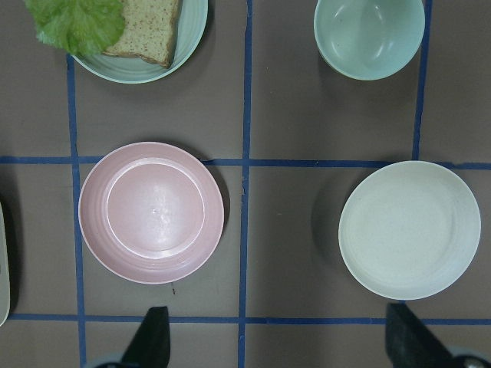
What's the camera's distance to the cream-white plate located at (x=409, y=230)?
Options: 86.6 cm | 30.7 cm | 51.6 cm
51.6 cm
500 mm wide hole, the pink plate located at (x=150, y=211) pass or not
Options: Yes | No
Yes
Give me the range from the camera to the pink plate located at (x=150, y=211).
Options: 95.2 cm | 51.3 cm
51.3 cm
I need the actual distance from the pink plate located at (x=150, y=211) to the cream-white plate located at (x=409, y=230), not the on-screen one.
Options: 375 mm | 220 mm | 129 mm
375 mm
